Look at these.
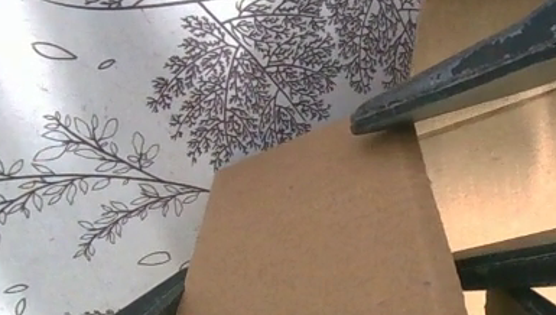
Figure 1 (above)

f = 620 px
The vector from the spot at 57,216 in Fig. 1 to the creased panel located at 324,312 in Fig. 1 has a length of 8.2 centimeters.
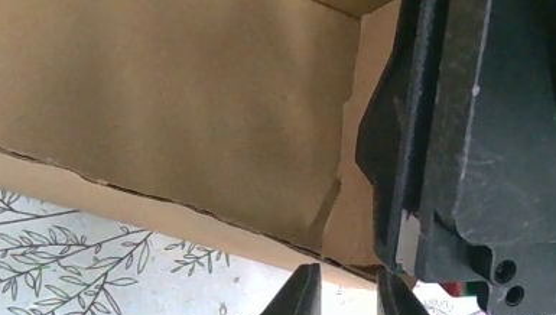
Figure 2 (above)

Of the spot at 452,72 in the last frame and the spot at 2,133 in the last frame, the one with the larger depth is the spot at 2,133 in the last frame.
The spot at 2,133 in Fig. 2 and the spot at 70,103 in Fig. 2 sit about 1.9 centimeters from each other.
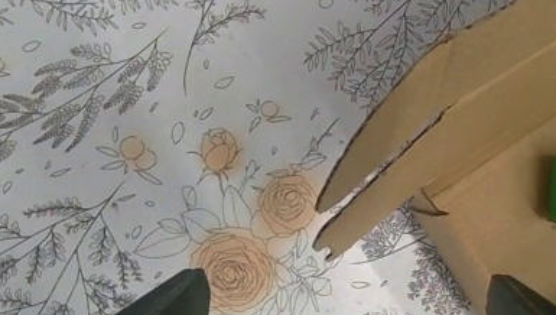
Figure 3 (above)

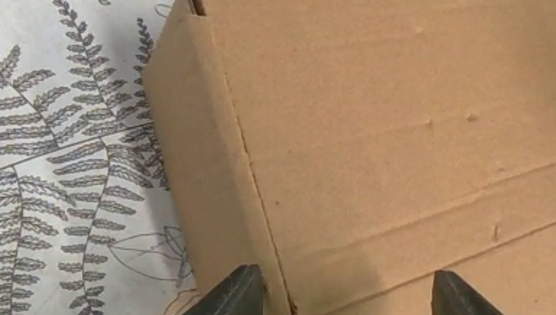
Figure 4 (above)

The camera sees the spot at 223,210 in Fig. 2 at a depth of 18.9 centimeters.
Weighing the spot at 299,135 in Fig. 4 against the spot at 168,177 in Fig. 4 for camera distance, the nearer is the spot at 299,135 in Fig. 4.
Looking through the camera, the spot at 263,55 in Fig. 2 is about 20.6 centimeters away.
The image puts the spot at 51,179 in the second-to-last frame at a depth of 29.2 centimeters.
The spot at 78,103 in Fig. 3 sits 29.1 centimeters from the camera.
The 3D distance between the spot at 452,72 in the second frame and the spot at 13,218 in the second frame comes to 13.5 centimeters.
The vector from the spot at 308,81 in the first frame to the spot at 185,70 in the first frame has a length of 3.5 centimeters.
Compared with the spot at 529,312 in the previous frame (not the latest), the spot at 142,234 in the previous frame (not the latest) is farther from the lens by 18.1 centimeters.
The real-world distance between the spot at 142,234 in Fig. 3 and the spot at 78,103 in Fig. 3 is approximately 6.5 centimeters.
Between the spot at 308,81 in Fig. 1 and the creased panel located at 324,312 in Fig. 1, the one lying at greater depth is the spot at 308,81 in Fig. 1.
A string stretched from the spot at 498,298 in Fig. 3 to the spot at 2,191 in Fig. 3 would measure 23.4 centimeters.
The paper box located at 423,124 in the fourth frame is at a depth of 18.1 centimeters.
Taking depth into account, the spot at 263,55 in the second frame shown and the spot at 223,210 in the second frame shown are 5.3 centimeters apart.
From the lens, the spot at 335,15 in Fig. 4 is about 17.7 centimeters away.
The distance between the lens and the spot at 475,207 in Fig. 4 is 18.2 centimeters.
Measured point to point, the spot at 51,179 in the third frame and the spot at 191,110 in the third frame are 6.9 centimeters apart.
